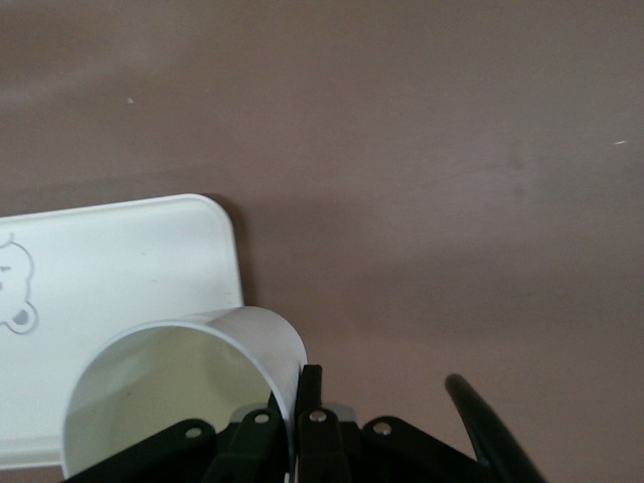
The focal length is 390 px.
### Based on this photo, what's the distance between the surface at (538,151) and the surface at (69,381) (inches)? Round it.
17

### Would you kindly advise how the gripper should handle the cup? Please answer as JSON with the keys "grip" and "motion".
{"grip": "hold the wall at the rim gently but firmly, without squeezing hard", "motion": "move slowly and keep the cup from knocking against nearby things"}

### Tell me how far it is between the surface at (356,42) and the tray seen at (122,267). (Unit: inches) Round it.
10

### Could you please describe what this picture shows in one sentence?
A black gripper is holding the rim of a white cup, which is tipped on its side over a white tray with a cartoon animal drawing, on a plain brownish surface.

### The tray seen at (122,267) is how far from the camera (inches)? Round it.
13

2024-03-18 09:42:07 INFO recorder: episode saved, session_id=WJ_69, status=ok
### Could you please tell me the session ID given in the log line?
The session ID is WJ_69.

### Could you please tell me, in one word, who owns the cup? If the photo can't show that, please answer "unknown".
Unknown

